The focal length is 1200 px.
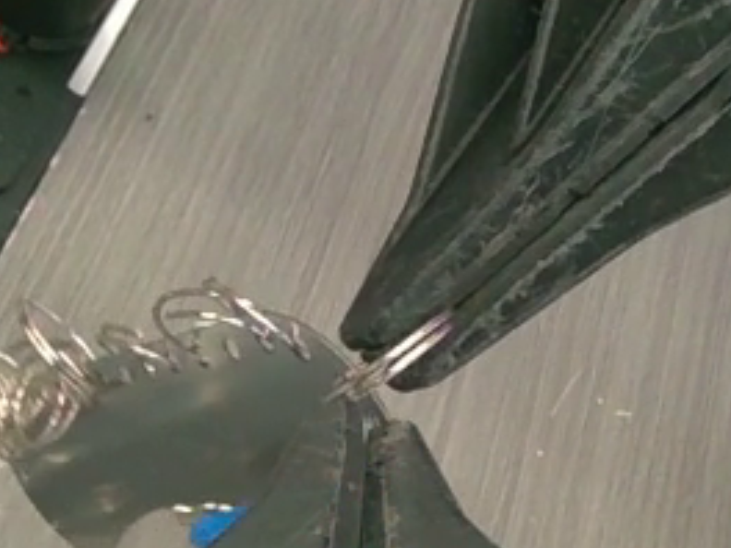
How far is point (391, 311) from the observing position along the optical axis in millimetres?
173

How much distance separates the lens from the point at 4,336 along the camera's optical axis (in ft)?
1.652

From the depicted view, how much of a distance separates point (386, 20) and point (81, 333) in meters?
0.264

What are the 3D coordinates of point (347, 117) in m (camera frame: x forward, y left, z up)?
(0.635, 0.009, 0.082)

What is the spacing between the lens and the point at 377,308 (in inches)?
6.92

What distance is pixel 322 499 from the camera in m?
0.112

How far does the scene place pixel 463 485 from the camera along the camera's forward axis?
1.950 feet

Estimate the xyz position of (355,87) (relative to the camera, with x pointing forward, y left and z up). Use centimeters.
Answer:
(64.5, 0.5, 10.0)

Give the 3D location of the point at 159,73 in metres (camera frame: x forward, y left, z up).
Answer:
(0.585, 0.100, 0.097)

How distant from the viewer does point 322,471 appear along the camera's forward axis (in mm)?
120

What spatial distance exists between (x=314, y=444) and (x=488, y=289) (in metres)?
0.049

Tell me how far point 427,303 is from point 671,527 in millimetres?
526

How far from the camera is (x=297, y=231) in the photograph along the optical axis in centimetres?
59.6

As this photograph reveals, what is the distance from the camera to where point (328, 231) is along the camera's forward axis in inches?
23.83

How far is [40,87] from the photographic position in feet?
1.780
